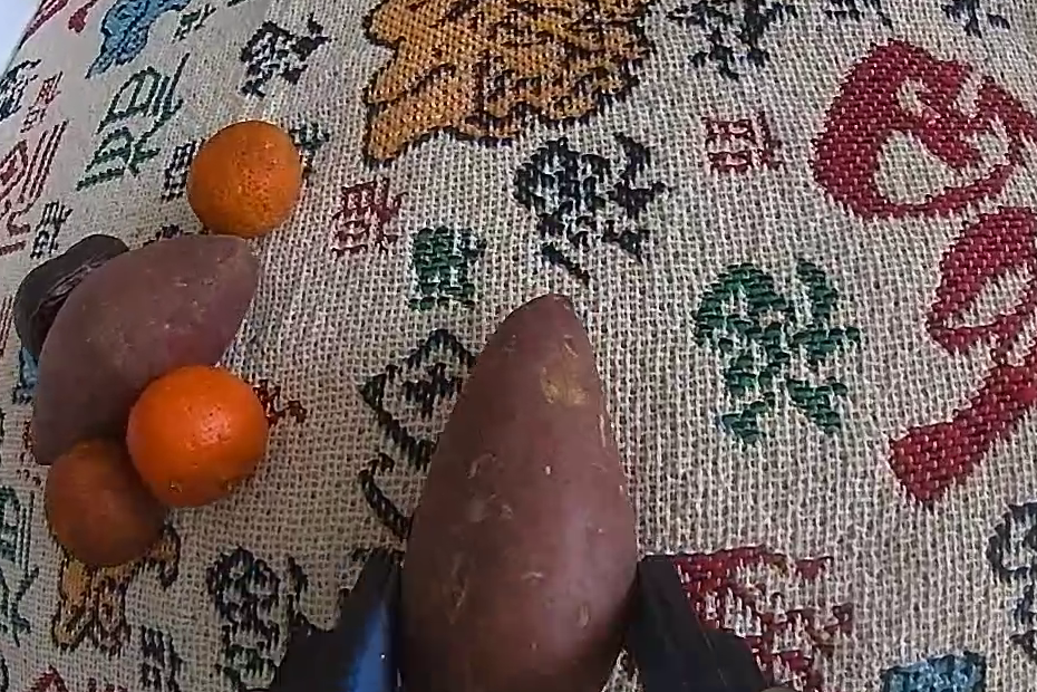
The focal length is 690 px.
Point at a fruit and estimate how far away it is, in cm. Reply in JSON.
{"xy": [196, 431], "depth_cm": 13.2}
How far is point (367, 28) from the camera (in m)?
0.192
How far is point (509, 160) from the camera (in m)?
0.164
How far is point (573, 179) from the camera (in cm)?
15.9
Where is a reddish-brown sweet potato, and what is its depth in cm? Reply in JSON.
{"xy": [524, 547], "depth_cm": 10.2}
